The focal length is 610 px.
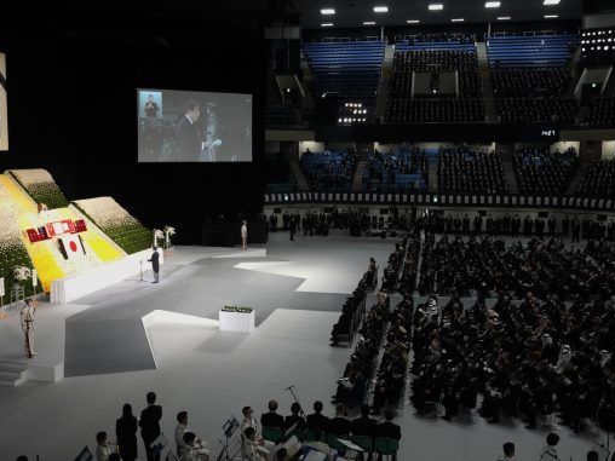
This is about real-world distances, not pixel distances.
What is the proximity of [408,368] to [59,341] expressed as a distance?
8.57 metres

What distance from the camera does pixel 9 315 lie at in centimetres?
1706

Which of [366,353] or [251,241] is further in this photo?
[251,241]

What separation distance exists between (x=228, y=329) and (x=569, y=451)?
372 inches

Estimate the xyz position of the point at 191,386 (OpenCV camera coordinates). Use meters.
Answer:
(-2.48, 3.35, 13.04)

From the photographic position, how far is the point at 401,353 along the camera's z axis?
1310 centimetres

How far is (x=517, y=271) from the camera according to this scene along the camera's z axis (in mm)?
21956

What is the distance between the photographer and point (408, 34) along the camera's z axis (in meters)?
53.8

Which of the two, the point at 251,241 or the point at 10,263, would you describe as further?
the point at 251,241

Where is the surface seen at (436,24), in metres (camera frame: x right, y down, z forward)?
(10.50, -16.81, 50.85)

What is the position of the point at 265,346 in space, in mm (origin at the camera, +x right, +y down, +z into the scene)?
(-1098, 3046, 16057)

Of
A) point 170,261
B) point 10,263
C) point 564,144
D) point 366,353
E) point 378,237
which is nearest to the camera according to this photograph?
point 366,353

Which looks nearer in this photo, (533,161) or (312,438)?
(312,438)

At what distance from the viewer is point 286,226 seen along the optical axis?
4048 cm

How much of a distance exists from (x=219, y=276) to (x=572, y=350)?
13.0 meters

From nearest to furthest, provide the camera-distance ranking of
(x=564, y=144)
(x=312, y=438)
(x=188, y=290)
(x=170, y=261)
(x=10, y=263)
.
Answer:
(x=312, y=438) → (x=10, y=263) → (x=188, y=290) → (x=170, y=261) → (x=564, y=144)

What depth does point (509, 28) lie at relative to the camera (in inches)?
2026

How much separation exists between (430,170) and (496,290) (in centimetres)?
2382

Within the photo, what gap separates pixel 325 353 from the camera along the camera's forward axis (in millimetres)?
15572

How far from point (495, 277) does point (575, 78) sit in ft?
102

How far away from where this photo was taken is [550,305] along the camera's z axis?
1727cm

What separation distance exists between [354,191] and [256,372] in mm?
27322

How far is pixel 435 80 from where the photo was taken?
160 ft
